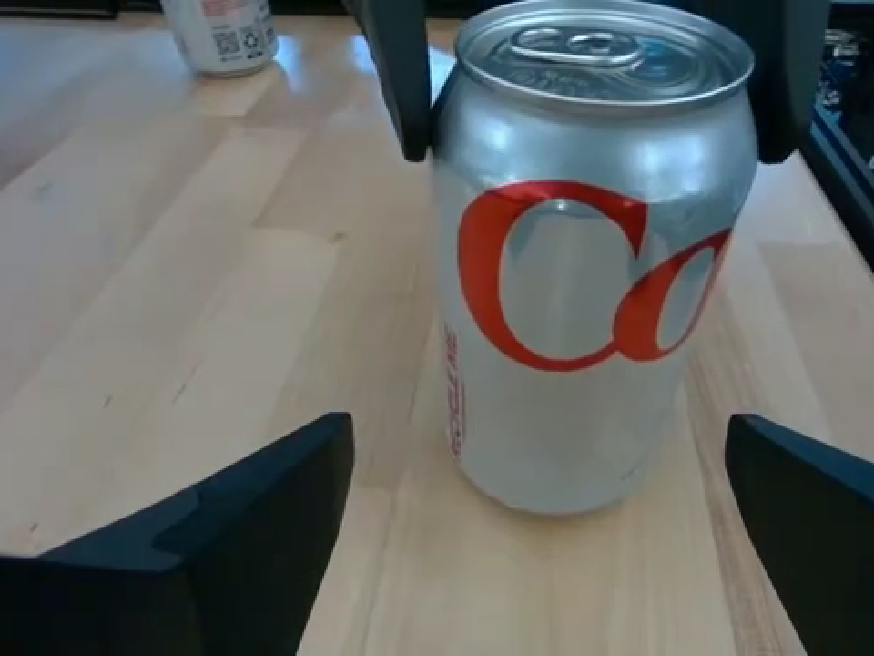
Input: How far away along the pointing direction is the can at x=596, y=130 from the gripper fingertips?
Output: 0.005 m
